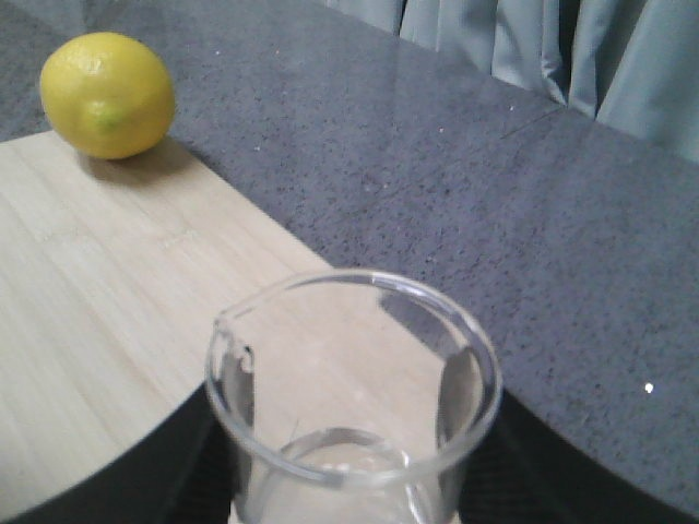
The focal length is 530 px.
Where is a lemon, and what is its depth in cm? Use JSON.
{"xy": [107, 95], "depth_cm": 25.6}
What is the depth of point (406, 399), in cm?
11.7
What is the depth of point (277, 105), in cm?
41.7
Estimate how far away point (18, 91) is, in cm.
38.7
